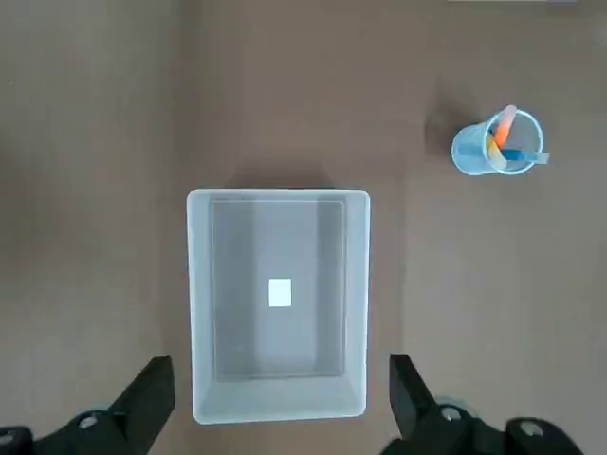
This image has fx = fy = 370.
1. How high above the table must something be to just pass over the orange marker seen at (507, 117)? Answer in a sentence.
Measured up from the table, the highest point of the orange marker seen at (507, 117) is at 92 millimeters.
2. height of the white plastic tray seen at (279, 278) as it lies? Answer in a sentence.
In this pose, the height of the white plastic tray seen at (279, 278) is 89 millimeters.
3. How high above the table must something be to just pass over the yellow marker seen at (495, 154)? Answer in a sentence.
The top of the yellow marker seen at (495, 154) is 85 millimeters above the table.
